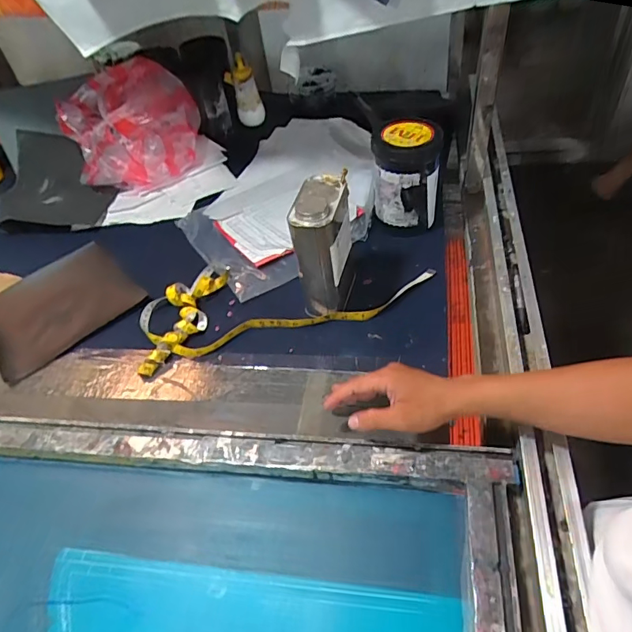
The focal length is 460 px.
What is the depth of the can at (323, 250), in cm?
66.1
